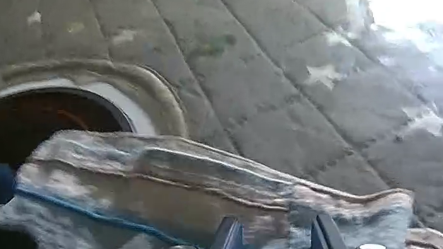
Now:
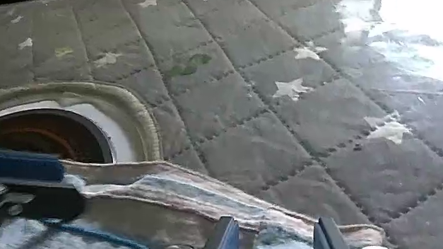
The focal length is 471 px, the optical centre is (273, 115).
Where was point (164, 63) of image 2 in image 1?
[186, 43]
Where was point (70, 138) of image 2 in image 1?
[86, 118]
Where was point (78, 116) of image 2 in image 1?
[95, 95]
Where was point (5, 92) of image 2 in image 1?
[14, 69]
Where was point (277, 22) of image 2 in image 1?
[304, 5]
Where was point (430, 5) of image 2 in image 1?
out of view
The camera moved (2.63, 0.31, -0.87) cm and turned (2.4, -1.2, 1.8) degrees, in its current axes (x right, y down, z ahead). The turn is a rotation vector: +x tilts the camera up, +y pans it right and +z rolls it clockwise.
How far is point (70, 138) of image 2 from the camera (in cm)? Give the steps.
Match in image 1: (86, 118)
Lens distortion: too large to triangulate
Depth: about 31.3 cm
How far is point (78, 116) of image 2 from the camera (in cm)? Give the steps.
Match in image 1: (95, 95)
Lens distortion: too large to triangulate
Depth: about 33.3 cm
